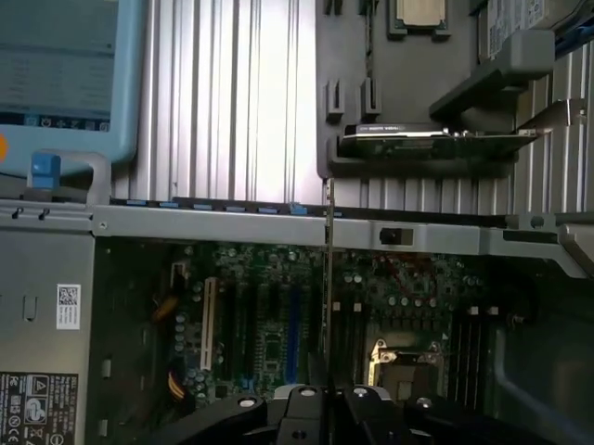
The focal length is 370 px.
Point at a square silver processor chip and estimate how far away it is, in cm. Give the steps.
Pixel: (418, 13)
Edges: (396, 13), (445, 13)
Size in pixels = 445 − 396 = 49 px
Physical size ≈ 5.0 cm
Distance from the camera = focal length × physical size / size in pixels = 370 × 5.0 / 49 = 37.8 cm
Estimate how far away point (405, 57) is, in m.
0.376
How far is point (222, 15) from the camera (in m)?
0.375
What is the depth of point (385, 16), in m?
0.372
